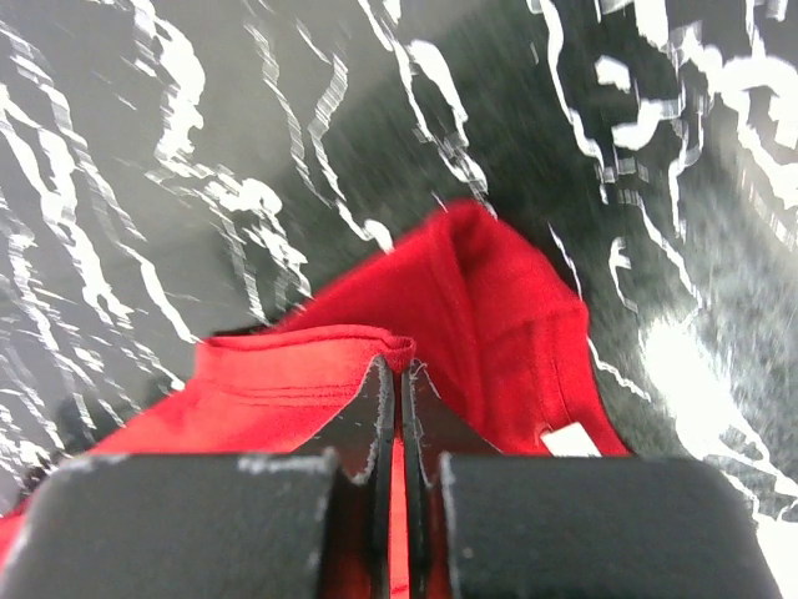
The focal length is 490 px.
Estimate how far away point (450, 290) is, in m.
0.194
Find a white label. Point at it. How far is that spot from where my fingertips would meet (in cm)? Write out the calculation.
Where the fingertips would meet: pixel (398, 368), depth ≈ 14.9 cm
White label: pixel (572, 439), depth ≈ 21.0 cm
Ahead = object depth − fingertip depth = 21.0 − 14.9 = 6.1 cm
Right of the fingertips ≈ 7.5 cm
Down from the fingertips ≈ 3.9 cm
Distance = √(ahead² + right² + down²) = √(6.1² + 7.5² + 3.9²) = 10.4 cm
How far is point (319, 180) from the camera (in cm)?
22.3
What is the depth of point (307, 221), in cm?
23.3
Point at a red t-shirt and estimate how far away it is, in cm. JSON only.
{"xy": [499, 313], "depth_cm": 19.9}
